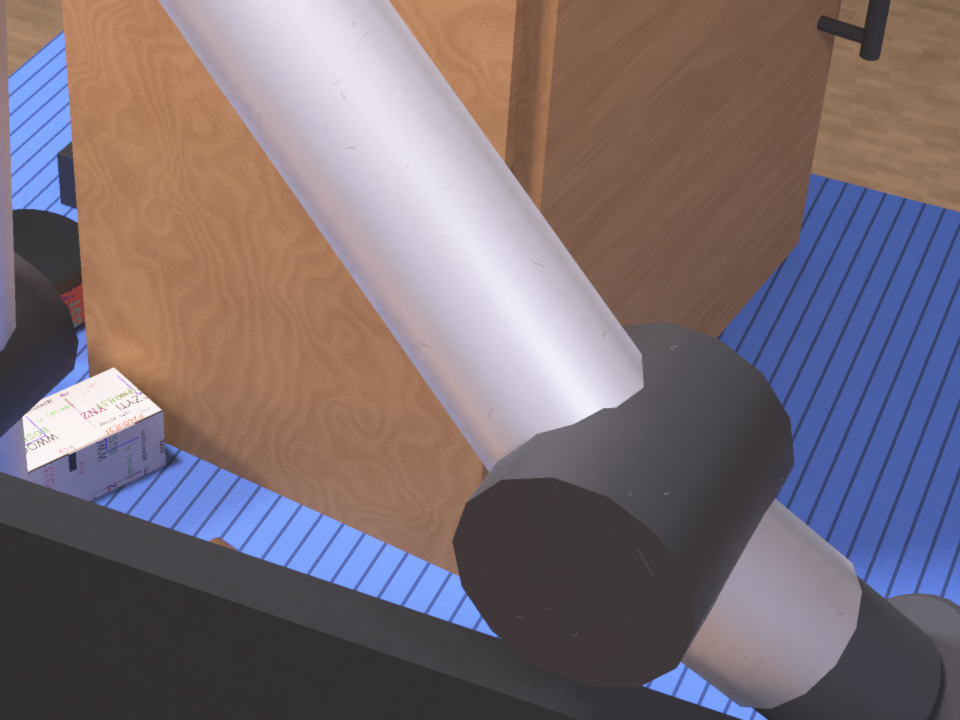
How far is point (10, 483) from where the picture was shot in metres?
0.678

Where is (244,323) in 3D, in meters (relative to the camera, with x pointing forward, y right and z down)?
(1.017, -0.111, -0.017)

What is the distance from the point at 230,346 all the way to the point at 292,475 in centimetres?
7.3

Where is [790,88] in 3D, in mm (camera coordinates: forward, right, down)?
(1140, 164, -143)

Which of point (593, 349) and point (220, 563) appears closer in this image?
point (593, 349)

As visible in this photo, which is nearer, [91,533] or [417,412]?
[91,533]

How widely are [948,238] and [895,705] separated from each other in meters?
0.707

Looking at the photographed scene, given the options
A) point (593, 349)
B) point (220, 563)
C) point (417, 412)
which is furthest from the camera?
point (417, 412)

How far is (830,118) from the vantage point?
294.0 cm

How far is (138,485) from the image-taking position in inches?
42.13

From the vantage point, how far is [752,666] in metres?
0.591

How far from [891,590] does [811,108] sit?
11.39 inches

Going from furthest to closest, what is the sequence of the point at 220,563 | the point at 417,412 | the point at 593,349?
1. the point at 417,412
2. the point at 220,563
3. the point at 593,349

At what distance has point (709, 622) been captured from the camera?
22.76 inches

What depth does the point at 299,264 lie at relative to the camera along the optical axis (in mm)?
977

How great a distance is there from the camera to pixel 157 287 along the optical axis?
103.6 cm

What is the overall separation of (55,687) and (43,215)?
53.0 cm

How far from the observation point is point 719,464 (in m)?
0.562

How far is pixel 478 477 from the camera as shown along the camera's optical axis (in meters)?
0.989

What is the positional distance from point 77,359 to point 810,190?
18.04 inches

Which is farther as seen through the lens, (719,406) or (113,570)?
(113,570)

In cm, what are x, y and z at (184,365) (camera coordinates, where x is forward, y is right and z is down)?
(105.6, -14.4, 0.3)

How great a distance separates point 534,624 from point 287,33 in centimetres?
17.0
